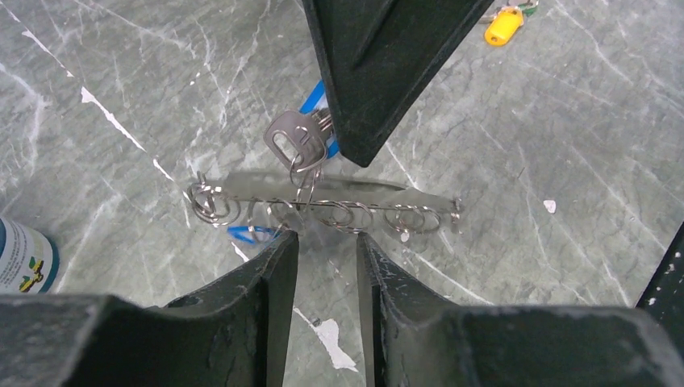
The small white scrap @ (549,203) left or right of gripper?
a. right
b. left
a
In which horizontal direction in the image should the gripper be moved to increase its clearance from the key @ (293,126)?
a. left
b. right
b
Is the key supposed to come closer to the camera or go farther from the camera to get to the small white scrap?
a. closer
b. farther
b
